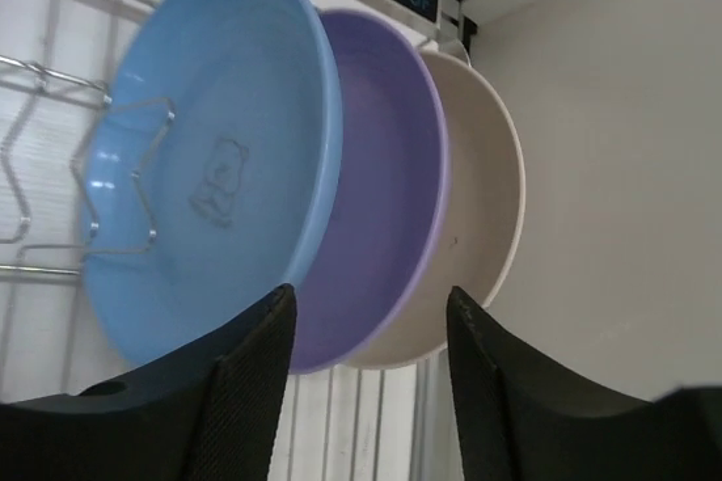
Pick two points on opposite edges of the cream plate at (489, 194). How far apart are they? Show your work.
Real span ≈ 15.8 cm
Edge pixels: (415, 362), (487, 82)
Apparent span = √((487 − 415)² + (362 − 82)²) = 289 px
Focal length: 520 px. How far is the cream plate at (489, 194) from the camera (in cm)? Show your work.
Depth = focal length × real span / apparent span = 520 × 15.8 / 289 = 28.4 cm
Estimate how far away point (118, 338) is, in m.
0.255
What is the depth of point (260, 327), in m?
0.109
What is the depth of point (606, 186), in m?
0.472
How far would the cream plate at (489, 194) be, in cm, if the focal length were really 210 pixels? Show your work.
Depth = focal length × real span / apparent span = 210 × 15.8 / 289 = 11.5 cm
